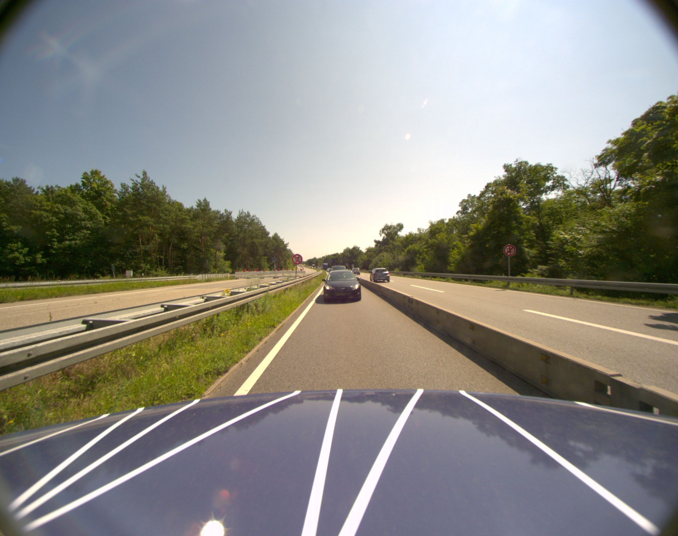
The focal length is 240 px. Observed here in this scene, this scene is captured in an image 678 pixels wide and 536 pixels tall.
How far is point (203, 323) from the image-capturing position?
4.52m

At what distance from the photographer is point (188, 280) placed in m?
23.9

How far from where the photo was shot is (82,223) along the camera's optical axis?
3199cm

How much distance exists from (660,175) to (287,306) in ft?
55.3

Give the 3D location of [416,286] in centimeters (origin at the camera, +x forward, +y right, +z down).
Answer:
(1902, 608, 128)

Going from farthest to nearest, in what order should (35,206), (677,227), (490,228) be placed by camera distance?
1. (35,206)
2. (490,228)
3. (677,227)

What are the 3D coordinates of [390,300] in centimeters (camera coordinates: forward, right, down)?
(1100, 231, 138)

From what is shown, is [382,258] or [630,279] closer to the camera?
[630,279]

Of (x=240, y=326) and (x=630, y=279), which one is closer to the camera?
(x=240, y=326)

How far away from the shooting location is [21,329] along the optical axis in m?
5.83

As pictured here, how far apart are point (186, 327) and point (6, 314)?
31.9 feet

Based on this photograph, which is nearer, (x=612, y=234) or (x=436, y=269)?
(x=612, y=234)

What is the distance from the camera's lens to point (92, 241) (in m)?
32.5

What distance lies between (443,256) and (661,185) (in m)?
24.9

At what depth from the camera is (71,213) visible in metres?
31.4

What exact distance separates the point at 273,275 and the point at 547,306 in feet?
101

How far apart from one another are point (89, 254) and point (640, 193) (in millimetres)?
52465

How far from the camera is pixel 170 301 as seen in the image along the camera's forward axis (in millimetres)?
10391

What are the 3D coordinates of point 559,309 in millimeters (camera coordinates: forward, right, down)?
(8344, 7672, 1365)

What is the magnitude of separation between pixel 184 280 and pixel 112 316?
59.4ft

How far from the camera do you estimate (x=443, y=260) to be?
34839mm

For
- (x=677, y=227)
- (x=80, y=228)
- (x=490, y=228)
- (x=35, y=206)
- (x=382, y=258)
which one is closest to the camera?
(x=677, y=227)

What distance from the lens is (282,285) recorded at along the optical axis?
40.6 feet
